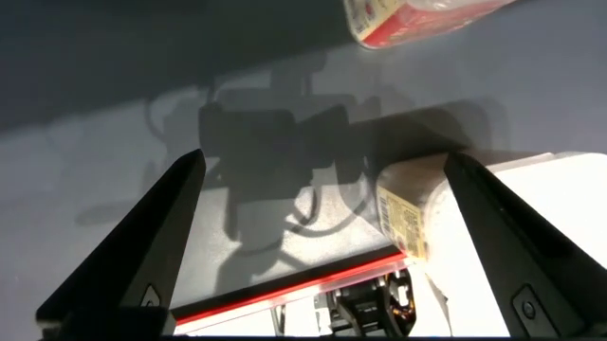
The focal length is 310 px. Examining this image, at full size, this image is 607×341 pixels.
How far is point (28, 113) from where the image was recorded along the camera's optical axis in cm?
17.8

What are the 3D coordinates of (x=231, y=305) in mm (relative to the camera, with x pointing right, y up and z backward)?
(-45, -90, -207)

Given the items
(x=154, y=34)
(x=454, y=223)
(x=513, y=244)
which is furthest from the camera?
(x=154, y=34)

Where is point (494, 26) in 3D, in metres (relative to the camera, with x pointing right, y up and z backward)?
(0.127, 0.093, -0.200)

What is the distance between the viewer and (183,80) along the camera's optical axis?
18.5 cm

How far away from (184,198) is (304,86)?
116 millimetres

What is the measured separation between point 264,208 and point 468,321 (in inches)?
4.88

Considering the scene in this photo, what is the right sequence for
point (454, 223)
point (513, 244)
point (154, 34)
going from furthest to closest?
point (154, 34) → point (454, 223) → point (513, 244)

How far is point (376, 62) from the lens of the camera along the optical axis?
0.643ft

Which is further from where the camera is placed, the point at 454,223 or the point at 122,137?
the point at 122,137

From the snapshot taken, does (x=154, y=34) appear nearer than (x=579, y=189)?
No

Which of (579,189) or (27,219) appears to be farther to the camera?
(27,219)

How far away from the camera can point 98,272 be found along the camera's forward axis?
0.071 metres

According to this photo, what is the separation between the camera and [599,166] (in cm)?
12.9

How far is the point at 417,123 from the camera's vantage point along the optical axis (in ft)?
0.674

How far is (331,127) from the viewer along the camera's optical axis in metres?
0.199

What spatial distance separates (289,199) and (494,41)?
169mm

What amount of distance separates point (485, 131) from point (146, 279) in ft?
0.723

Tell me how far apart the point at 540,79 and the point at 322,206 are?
171mm

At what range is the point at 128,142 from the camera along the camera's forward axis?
0.185 m

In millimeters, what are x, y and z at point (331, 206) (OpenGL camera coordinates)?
(21, -24, -206)

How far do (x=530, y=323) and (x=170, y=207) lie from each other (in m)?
0.102

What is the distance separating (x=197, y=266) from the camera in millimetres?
199
